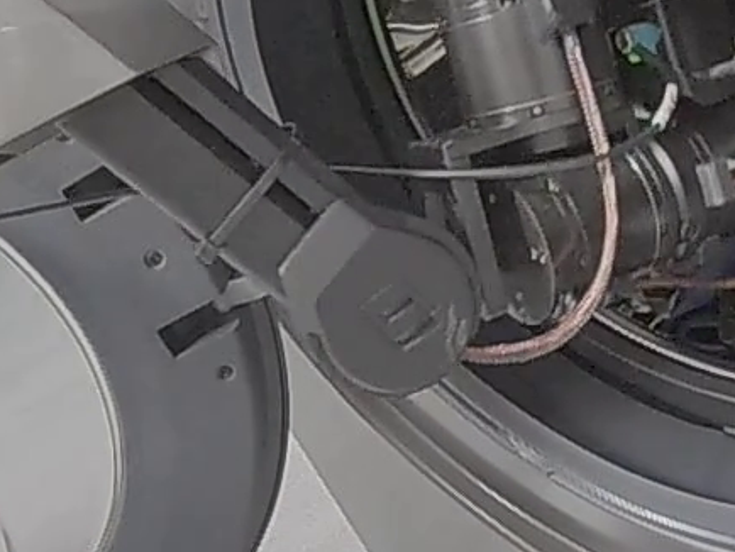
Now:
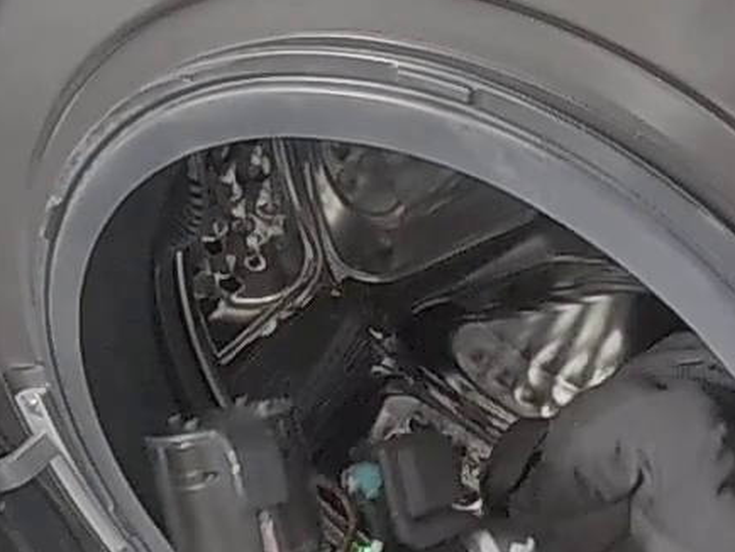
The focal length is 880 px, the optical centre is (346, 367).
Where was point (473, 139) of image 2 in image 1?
out of view
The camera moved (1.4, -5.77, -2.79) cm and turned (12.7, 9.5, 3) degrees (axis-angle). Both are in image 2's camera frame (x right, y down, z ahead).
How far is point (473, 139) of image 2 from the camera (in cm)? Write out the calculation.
In image 1: out of view, so can't triangulate
Depth by eye ≈ 18.9 cm
